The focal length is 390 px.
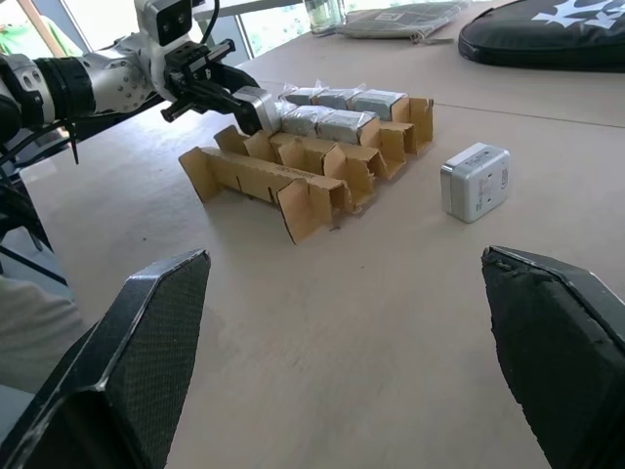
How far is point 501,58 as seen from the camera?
0.43 m

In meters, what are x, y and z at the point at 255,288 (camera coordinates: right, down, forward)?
(-0.036, 0.040, 0.275)

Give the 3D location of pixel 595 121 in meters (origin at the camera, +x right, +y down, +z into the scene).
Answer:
(0.240, -0.092, 0.318)

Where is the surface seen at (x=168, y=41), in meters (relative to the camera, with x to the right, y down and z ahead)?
(-0.133, -0.184, 0.372)

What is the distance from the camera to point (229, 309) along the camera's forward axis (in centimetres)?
26.7

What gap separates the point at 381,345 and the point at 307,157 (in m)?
0.18

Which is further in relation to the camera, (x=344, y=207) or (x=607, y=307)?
(x=344, y=207)

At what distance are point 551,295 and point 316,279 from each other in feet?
0.65

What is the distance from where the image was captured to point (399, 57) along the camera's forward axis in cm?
58.1

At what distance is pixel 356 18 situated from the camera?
2.412ft

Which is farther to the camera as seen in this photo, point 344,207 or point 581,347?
point 344,207

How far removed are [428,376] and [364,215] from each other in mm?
144

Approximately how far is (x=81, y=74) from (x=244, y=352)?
1.107 ft

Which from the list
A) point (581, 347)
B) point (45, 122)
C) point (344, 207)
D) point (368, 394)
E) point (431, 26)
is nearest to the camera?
point (581, 347)

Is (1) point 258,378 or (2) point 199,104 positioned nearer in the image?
(1) point 258,378

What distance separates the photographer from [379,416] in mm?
181

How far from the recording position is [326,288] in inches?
10.08

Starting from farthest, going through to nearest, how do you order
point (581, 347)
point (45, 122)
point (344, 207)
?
point (45, 122) > point (344, 207) > point (581, 347)

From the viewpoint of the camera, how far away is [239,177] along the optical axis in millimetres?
362

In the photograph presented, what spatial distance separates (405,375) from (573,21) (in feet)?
1.40

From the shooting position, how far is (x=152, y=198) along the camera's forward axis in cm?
43.4

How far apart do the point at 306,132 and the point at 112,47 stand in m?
0.25

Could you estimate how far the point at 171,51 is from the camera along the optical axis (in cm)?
37.7
